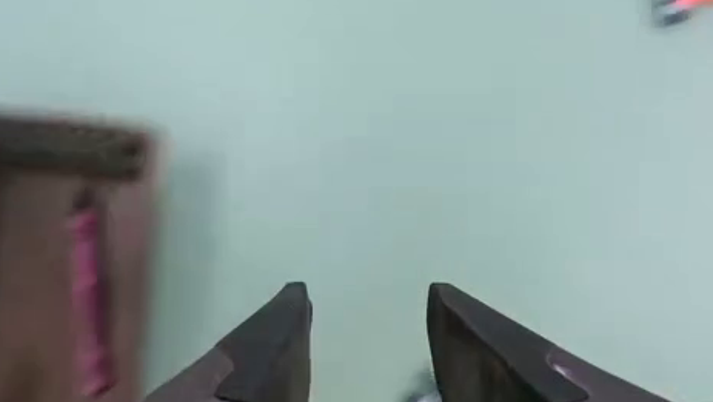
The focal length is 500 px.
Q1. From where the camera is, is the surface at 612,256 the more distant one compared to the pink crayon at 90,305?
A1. yes

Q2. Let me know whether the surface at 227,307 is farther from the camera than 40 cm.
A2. no

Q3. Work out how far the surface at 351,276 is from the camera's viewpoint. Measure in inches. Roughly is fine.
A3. around 10 in

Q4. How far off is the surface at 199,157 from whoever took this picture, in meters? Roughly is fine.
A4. around 0.25 m

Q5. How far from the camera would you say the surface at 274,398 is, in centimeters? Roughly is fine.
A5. around 7 cm

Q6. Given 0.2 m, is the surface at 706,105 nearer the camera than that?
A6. no

